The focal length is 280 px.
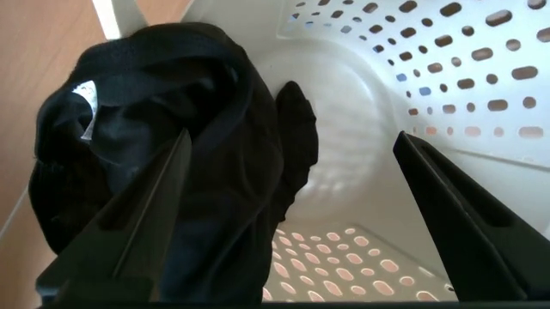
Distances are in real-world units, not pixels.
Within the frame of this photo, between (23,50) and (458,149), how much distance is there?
660 millimetres

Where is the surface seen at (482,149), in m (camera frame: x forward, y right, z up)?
(0.357, 0.274, 0.005)

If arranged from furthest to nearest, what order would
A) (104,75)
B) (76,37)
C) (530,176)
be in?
1. (76,37)
2. (530,176)
3. (104,75)

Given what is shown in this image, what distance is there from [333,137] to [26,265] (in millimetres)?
548

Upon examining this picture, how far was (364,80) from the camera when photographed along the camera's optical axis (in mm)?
475

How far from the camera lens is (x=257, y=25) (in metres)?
0.370

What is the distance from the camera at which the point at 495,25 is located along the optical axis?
29.5 centimetres

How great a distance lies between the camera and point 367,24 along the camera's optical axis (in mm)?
391

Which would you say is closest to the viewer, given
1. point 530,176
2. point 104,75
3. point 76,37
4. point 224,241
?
point 104,75

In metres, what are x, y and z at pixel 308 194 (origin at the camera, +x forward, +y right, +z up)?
(0.479, 0.063, -0.070)

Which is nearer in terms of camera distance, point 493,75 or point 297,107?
point 493,75

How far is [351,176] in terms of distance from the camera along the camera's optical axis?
1.612 feet

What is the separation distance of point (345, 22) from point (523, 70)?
219 mm

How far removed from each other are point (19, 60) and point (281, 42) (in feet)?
1.319

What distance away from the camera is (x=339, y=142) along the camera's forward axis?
0.484 metres

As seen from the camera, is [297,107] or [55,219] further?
[297,107]

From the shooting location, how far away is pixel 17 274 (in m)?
0.444

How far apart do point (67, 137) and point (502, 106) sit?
44.0 cm

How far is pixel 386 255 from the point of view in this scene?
0.360 m

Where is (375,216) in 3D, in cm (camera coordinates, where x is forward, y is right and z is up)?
(42.8, 15.9, -9.7)

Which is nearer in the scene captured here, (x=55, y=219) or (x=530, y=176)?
(x=55, y=219)

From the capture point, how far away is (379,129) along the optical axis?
480mm

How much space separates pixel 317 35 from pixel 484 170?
11.71 inches
